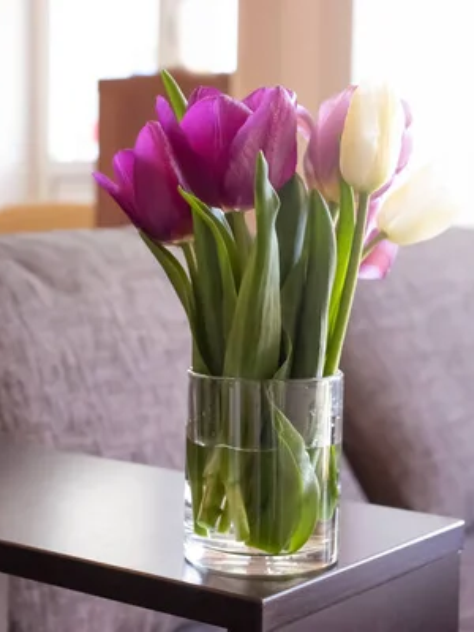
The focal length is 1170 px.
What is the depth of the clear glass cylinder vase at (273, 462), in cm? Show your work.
Endpoints: (266, 380), (266, 577)
True size ≈ 11.1 cm
Size in pixels = 577 − 380 = 197 px
Depth = focal length × true size / size in pixels = 1170 × 11.1 / 197 = 65.9 cm
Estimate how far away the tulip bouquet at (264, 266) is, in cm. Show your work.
Endpoints: (100, 185), (446, 185)
True size ≈ 19.8 cm
Size in pixels = 446 − 100 = 346 px
Depth = focal length × true size / size in pixels = 1170 × 19.8 / 346 = 67.0 cm
